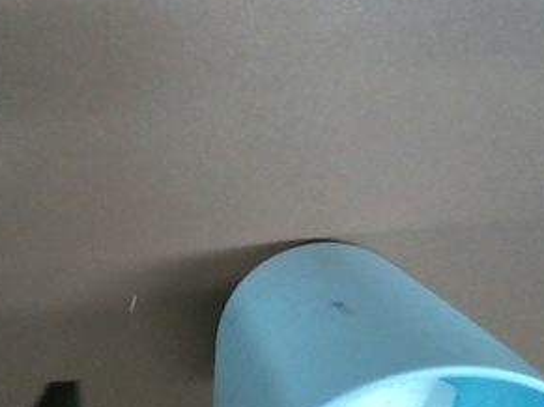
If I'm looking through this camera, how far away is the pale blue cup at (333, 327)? 147mm
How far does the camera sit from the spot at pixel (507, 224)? 205mm
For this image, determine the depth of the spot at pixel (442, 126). 192mm
